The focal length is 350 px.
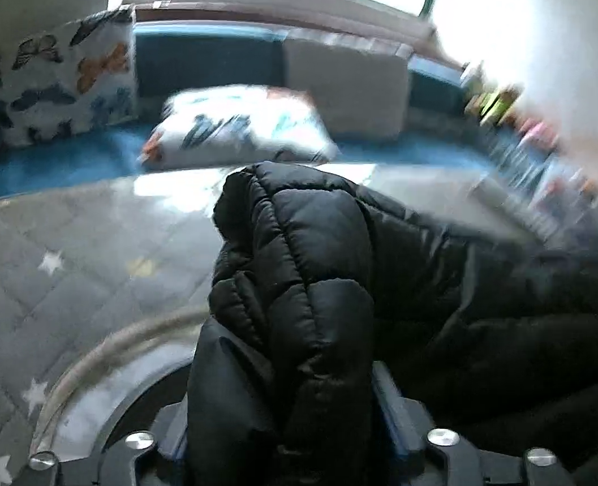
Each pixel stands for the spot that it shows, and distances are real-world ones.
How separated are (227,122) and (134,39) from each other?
2.293 ft

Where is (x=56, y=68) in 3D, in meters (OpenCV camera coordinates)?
(-1.035, -0.795, 1.097)

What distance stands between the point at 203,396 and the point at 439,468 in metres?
0.07

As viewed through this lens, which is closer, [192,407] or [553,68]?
[192,407]

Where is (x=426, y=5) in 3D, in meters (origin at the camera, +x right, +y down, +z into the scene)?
(1.114, -2.116, 2.378)

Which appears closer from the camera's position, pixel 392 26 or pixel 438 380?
pixel 438 380

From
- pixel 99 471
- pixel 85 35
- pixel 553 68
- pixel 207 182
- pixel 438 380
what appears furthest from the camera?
pixel 553 68

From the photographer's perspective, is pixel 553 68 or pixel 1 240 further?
pixel 553 68

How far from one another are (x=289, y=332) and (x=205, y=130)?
46.95 inches

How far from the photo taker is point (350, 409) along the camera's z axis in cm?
8.7

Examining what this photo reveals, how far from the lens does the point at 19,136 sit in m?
1.14

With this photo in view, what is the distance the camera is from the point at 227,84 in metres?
1.56

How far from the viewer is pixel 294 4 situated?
2021 millimetres

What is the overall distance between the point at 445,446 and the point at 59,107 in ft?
5.57

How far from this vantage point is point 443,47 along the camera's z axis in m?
2.40

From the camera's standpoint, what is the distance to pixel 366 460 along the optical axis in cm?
8.6

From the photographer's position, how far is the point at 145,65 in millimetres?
1360

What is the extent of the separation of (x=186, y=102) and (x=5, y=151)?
905mm

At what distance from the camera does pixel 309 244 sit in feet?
0.36

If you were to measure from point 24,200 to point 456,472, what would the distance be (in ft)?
1.91

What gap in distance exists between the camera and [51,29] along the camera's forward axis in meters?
1.01

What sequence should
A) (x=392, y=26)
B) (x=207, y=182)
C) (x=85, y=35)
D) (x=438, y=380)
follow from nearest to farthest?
(x=438, y=380)
(x=207, y=182)
(x=85, y=35)
(x=392, y=26)

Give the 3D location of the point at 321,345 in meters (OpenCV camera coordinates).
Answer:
(0.006, 0.028, 0.091)
